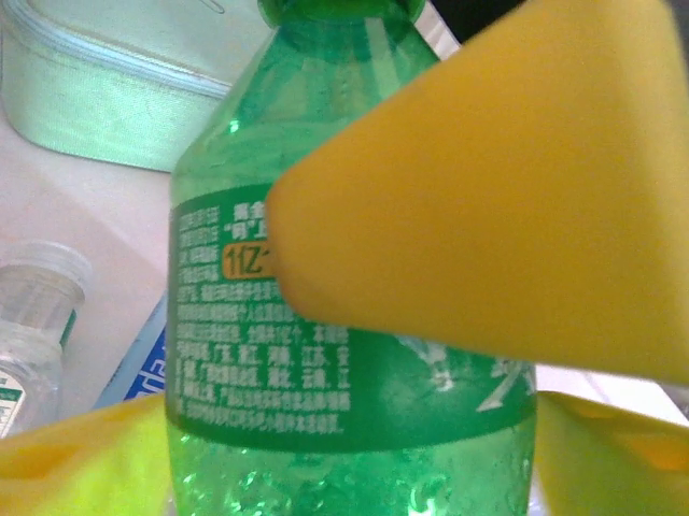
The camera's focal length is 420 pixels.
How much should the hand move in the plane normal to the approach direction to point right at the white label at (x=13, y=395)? 12.6cm to the left; 4.2cm down
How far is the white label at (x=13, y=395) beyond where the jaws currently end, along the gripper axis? 4.8cm
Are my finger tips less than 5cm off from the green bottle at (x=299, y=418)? Yes
